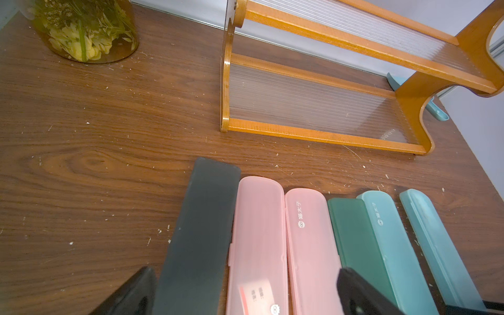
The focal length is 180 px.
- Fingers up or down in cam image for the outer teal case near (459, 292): down
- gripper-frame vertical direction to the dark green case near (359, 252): down
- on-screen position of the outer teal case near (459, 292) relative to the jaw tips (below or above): below
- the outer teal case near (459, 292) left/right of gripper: right
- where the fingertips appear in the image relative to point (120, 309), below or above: above
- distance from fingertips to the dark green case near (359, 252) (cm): 24.5
